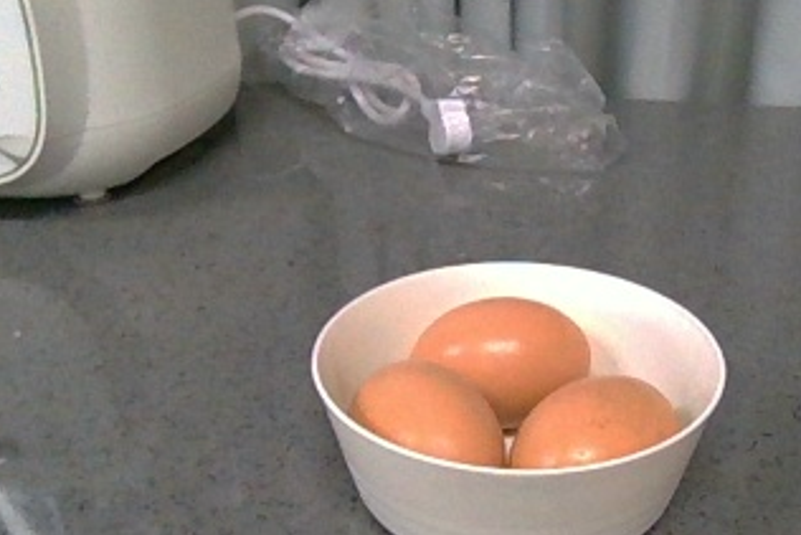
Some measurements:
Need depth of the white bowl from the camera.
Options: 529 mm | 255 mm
255 mm
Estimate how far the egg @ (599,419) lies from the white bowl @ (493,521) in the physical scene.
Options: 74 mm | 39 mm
39 mm
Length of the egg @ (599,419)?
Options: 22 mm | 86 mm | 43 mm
43 mm
